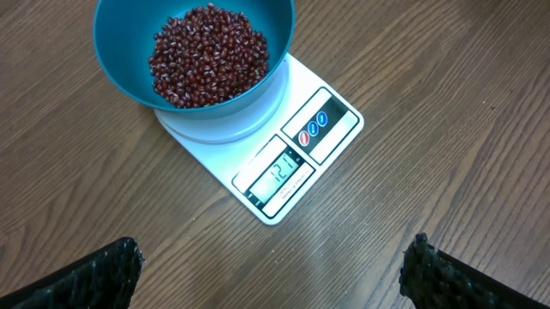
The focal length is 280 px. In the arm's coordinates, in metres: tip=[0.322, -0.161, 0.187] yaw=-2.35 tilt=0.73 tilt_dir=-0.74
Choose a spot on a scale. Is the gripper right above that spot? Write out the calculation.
Scale: at (268, 148)
Where the gripper would land: (281, 240)
Error right in the picture ~ -0.014 m
Error up in the picture ~ 0.088 m
Picture right, in the arm's axes = (cos(yaw), sin(yaw)) = (cos(-2.35), sin(-2.35)) = (-0.703, -0.711)
Picture up, in the arm's axes = (-sin(yaw), cos(yaw)) = (0.711, -0.703)
Move = error right * picture right + error up * picture up = -0.014 * (-0.703, -0.711) + 0.088 * (0.711, -0.703) = (0.072, -0.052) m
Target = tip + move = (0.322, -0.161) + (0.072, -0.052) = (0.394, -0.213) m
Length of the move = sqrt(0.072**2 + (-0.052)**2) = 0.089 m
Lined up (within 0.02 m)? 0.089 >= 0.02, so no
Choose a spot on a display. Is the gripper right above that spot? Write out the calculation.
Display: at (284, 167)
Where the gripper would land: (281, 240)
Error right in the picture ~ 0.001 m
Error up in the picture ~ 0.070 m
Picture right, in the arm's axes = (cos(yaw), sin(yaw)) = (cos(-2.35), sin(-2.35)) = (-0.703, -0.711)
Picture up, in the arm's axes = (-sin(yaw), cos(yaw)) = (0.711, -0.703)
Move = error right * picture right + error up * picture up = 0.001 * (-0.703, -0.711) + 0.070 * (0.711, -0.703) = (0.049, -0.050) m
Target = tip + move = (0.322, -0.161) + (0.049, -0.050) = (0.371, -0.211) m
Length of the move = sqrt(0.049**2 + (-0.050)**2) = 0.070 m
Lined up (within 0.02 m)? 0.070 >= 0.02, so no
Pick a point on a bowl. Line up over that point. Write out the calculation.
Bowl: at (129, 20)
Where the gripper would land: (281, 240)
Error right in the picture ~ -0.143 m
Error up in the picture ~ 0.197 m
Picture right, in the arm's axes = (cos(yaw), sin(yaw)) = (cos(-2.35), sin(-2.35)) = (-0.703, -0.711)
Picture up, in the arm's axes = (-sin(yaw), cos(yaw)) = (0.711, -0.703)
Move = error right * picture right + error up * picture up = -0.143 * (-0.703, -0.711) + 0.197 * (0.711, -0.703) = (0.241, -0.037) m
Target = tip + move = (0.322, -0.161) + (0.241, -0.037) = (0.563, -0.198) m
Length of the move = sqrt(0.241**2 + (-0.037)**2) = 0.244 m
Lined up before moving (within 0.02 m)? 0.244 >= 0.02, so no
